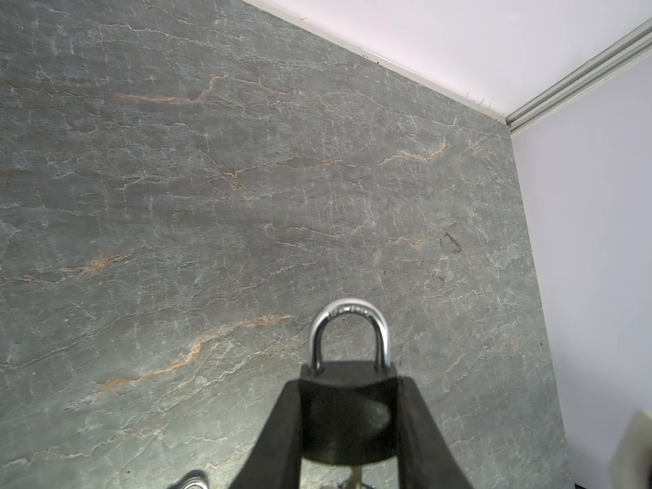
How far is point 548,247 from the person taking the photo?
0.529 meters

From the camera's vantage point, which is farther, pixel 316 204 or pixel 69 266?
pixel 316 204

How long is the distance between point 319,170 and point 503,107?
1.709 feet

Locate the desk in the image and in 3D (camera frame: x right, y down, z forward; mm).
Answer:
[159, 212], at (-169, -31, 293)

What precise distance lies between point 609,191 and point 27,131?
806mm

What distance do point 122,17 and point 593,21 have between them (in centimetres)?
70.3

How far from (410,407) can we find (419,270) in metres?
0.354

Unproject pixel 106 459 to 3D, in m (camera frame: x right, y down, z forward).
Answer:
(-0.178, 0.163, 0.239)

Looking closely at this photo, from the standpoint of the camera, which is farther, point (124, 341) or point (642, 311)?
point (642, 311)

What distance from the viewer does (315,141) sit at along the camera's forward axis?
15.27 inches

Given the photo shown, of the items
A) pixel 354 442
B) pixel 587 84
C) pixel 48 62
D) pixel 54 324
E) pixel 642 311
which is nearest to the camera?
pixel 354 442

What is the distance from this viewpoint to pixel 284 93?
385 millimetres

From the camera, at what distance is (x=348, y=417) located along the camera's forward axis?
8.3 centimetres

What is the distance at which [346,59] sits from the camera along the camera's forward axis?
0.447 m

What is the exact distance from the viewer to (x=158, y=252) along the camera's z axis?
0.285 m

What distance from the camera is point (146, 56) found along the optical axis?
12.73 inches

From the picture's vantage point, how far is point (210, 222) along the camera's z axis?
1.017 feet

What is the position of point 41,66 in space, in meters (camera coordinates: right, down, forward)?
(-0.274, -0.161, 0.283)
